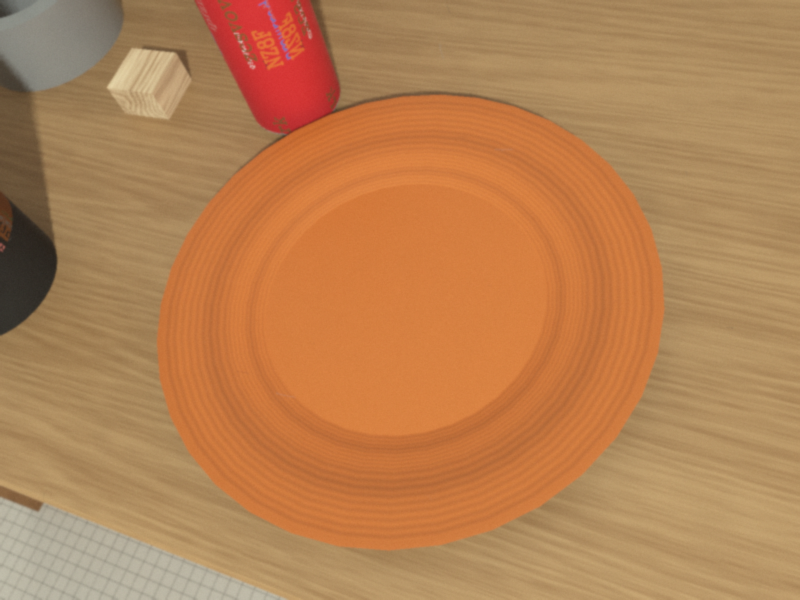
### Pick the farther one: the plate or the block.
block

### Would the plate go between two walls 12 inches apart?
Yes

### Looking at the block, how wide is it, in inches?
1.5

